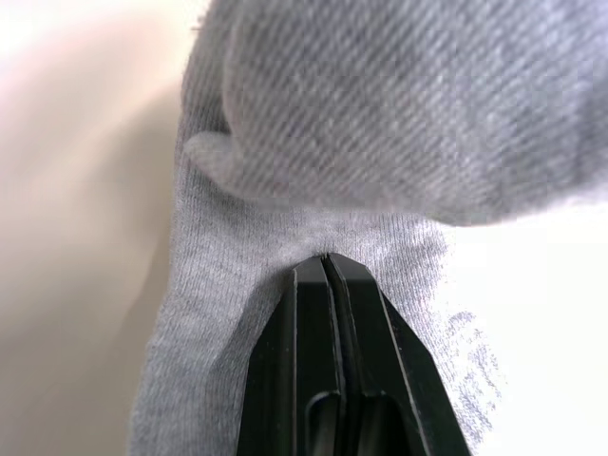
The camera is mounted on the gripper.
Prompt: In this photo, does the spot at pixel (315, 269) lie less than 4 centimetres from the point the shot was taken from? Format: JSON
Response: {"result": false}

Prompt: How far does the spot at pixel (85, 266) lie from the point of view of this shot? In cm, please. A rough figure will do. Format: JSON
Response: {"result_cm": 9}

Prompt: Which of the spot at pixel (465, 423) and the spot at pixel (484, 83) is at the front, depth-wise? Format: JSON
Response: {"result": "spot at pixel (484, 83)"}

Prompt: the depth at the spot at pixel (379, 40)? In cm, please. A rough figure will do. Format: JSON
Response: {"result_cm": 5}

Prompt: How far into the scene is the spot at pixel (215, 155), counting from the camera? In cm, please. A rough figure will do. Format: JSON
Response: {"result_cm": 7}

Prompt: Is the spot at pixel (233, 281) less than 10 centimetres from the camera? Format: JSON
Response: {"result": true}

